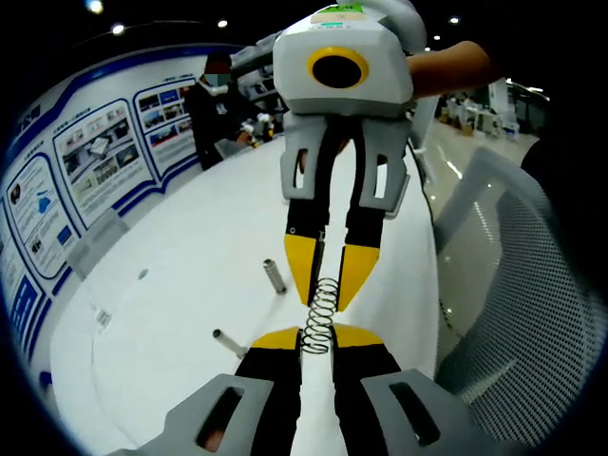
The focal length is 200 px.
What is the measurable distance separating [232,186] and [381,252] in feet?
1.983

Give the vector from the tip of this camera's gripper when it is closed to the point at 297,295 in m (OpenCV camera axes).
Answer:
(-0.020, 0.027, 0.145)

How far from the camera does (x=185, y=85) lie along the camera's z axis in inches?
66.08

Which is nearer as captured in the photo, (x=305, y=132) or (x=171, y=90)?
(x=305, y=132)

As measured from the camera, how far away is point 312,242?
11.8 centimetres

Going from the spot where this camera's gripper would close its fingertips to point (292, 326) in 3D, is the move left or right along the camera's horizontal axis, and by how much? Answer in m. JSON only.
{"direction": "left", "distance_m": 0.026}

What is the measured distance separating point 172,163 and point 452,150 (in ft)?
14.180

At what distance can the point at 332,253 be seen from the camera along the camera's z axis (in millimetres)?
312

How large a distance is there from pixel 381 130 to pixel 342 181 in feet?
1.361

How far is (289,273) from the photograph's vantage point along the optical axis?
29.7 centimetres

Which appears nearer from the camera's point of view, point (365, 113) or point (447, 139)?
point (365, 113)

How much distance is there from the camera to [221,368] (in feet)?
0.612

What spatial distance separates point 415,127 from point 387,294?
1096 millimetres

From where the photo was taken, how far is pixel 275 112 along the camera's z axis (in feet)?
7.112

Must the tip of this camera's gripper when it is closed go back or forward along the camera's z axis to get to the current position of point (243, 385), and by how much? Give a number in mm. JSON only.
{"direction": "back", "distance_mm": 66}

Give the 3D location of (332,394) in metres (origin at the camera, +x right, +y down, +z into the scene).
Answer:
(0.022, 0.159, 0.149)

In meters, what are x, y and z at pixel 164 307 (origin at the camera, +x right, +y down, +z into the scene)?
(-0.266, 0.137, 0.279)

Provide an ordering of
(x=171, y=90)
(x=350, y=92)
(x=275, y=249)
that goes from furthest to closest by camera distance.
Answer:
(x=171, y=90), (x=275, y=249), (x=350, y=92)

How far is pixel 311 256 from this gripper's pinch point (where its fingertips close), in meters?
0.044

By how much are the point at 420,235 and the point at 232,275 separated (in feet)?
1.054

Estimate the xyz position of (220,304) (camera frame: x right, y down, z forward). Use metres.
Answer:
(-0.136, 0.109, 0.271)

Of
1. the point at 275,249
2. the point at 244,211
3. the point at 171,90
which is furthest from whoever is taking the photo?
the point at 171,90

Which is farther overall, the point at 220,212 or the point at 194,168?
the point at 194,168

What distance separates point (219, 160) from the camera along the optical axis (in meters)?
1.307

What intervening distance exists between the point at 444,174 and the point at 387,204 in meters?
2.723

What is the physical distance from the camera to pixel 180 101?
1686 millimetres

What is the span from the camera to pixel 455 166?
7.339 feet
